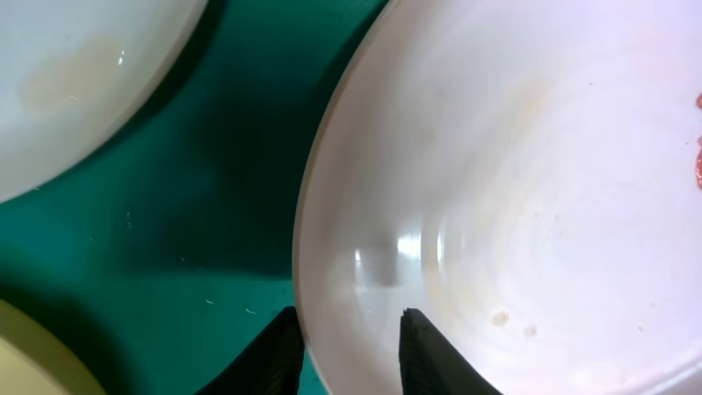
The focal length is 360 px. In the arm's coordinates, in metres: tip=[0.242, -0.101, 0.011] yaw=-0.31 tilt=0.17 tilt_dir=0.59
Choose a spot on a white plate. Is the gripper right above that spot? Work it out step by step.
White plate: pixel (500, 209)
Spot straight below the gripper: (346, 305)
Gap right in the image ~ 0.045 m
Gap up in the image ~ 0.027 m
Image right, in the arm's axes = (cos(yaw), sin(yaw)) = (cos(-0.31), sin(-0.31)) = (0.952, -0.305)
Image up, in the arm's axes = (-sin(yaw), cos(yaw)) = (0.305, 0.952)
Move = gap right * image right + gap up * image up = 0.045 * (0.952, -0.305) + 0.027 * (0.305, 0.952) = (0.051, 0.012) m
Goal = tip + move = (0.242, -0.101) + (0.051, 0.012) = (0.293, -0.089) m
Distance to move = sqrt(0.051**2 + 0.012**2) = 0.052 m
Lined up (within 0.02 m)? 0.052 >= 0.02, so no
